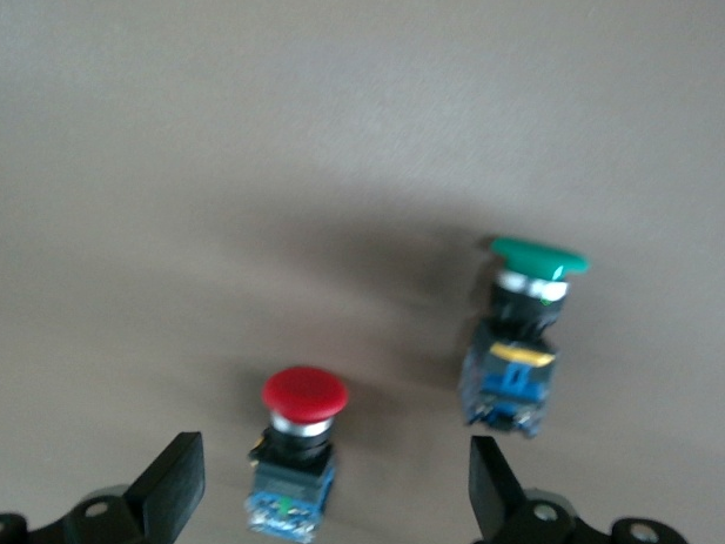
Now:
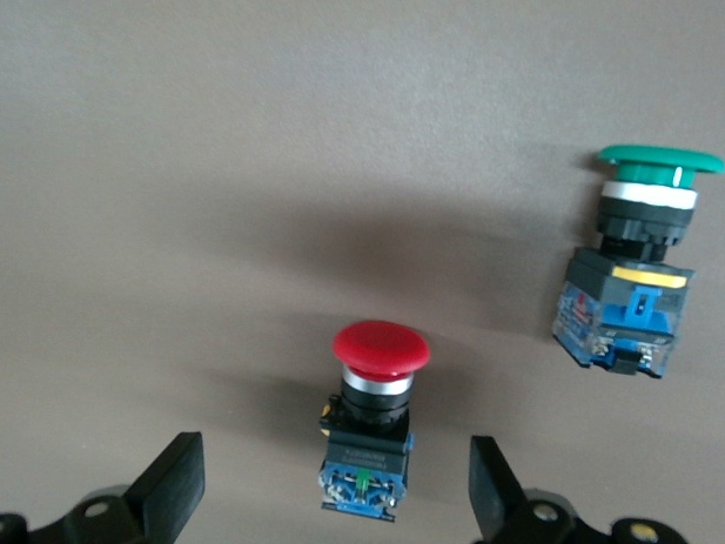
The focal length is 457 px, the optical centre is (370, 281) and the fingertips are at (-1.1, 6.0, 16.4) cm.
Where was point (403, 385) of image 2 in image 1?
[321, 427]
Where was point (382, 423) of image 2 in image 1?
[300, 460]
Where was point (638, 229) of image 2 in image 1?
[515, 315]
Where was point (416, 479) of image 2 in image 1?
[333, 505]
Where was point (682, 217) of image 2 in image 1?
[552, 307]
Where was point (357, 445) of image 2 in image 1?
[280, 477]
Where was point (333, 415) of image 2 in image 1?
[262, 448]
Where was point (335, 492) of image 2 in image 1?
[260, 516]
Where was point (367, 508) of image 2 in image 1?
[286, 531]
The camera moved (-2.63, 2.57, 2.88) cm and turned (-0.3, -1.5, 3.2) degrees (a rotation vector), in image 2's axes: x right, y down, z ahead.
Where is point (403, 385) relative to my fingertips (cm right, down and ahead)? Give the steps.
Match in image 1: (321, 427)
Lens distortion: small
Without the rotation = (321, 427) rotated by (0.3, 1.5, -3.2) degrees = (341, 426)
Disparity in x = 341 − 403 = -62 px
Pixels from centre = 341 − 370 = -29 px
Depth = (focal length × move right − pixels from centre × move ahead) ÷ disparity = (457 × (-2.63) − (-29) × 2.88) ÷ (-62) = (-1201.91 − (-83.52)) ÷ (-62) = -1118.39 ÷ (-62) = 18.0 cm
Right of the camera = (x − centre x) × depth ÷ focal length = (403 − 370) × 18.0 ÷ 457 = 1.3 cm
Down from the camera = (y − centre y) × depth ÷ focal length = (385 − 281) × 18.0 ÷ 457 = 4.1 cm
Offset = (right, down, depth) − fingertips = (1.3, 4.1, 18.0) − (-1.1, 6.0, 16.4) = (2.4, -1.9, 1.6) cm
Would closing now pinch that exact spot? no
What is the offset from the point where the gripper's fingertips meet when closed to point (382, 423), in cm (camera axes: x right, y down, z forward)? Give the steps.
Match in image 1: (300, 460)
Lens distortion: small
Without the rotation = (300, 460) rotated by (0.3, 1.5, -3.2) degrees = (322, 460)
Disparity in x = 322 − 382 = -60 px
Pixels from centre = 322 − 370 = -48 px
Depth = (focal length × move right − pixels from centre × move ahead) ÷ disparity = (457 × (-2.63) − (-48) × 2.88) ÷ (-60) = (-1201.91 − (-138.24)) ÷ (-60) = -1063.67 ÷ (-60) = 17.7 cm
Right of the camera = (x − centre x) × depth ÷ focal length = (382 − 370) × 17.7 ÷ 457 = 0.5 cm
Down from the camera = (y − centre y) × depth ÷ focal length = (423 − 281) × 17.7 ÷ 457 = 5.5 cm
Offset = (right, down, depth) − fingertips = (0.5, 5.5, 17.7) − (-1.1, 6.0, 16.4) = (1.6, -0.5, 1.3) cm
Would closing now pinch that exact spot? maybe
